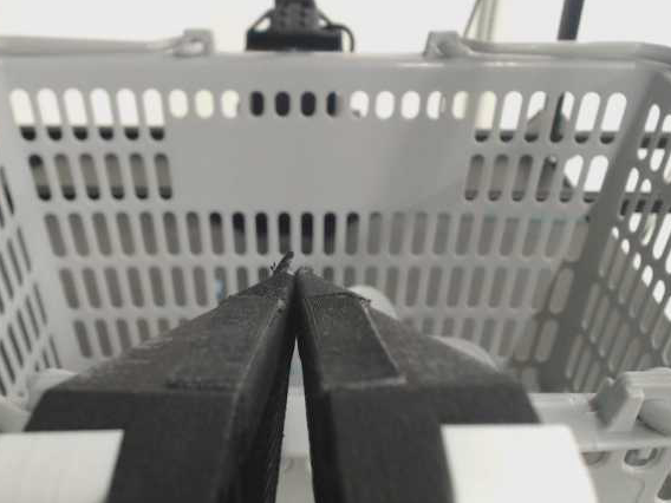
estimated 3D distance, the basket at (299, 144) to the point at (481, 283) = 172 mm.
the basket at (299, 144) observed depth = 500 mm.
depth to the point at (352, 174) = 513 mm.
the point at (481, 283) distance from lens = 557 mm.
